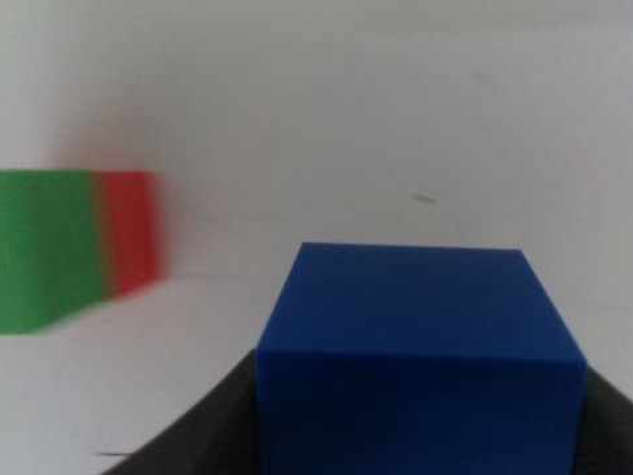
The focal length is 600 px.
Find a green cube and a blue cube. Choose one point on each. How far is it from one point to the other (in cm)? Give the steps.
Green cube: at (20, 251), depth ≈ 17.1 cm
Blue cube: at (418, 356), depth ≈ 10.3 cm
Difference in the image plane ≈ 11.0 cm
Depth difference = 17.1 - 10.3 = 6.8 cm
Distance = √(difference in the image plane² + depth difference²) = √(11.0² + 6.8²) = 12.9 cm
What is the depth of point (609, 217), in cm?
27.2
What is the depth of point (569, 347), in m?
0.108
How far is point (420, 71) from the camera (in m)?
0.267
